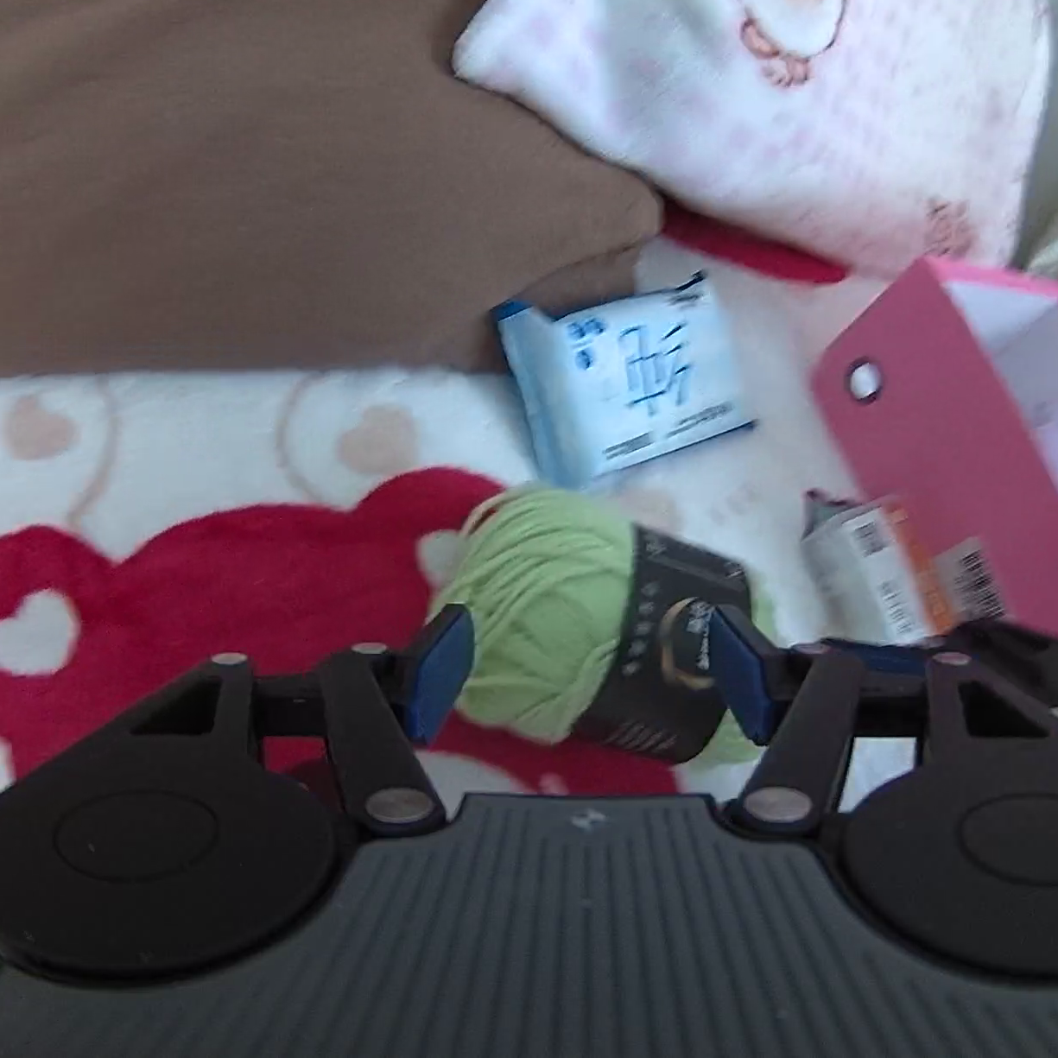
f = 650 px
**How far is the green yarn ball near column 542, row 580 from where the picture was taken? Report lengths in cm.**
17.6 cm

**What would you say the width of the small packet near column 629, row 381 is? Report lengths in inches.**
2.7 in

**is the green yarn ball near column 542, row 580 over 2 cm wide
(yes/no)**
Yes

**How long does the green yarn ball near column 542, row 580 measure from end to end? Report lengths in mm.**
76 mm

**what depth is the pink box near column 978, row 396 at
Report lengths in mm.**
267 mm

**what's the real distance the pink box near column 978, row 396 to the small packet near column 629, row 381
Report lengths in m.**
0.170 m

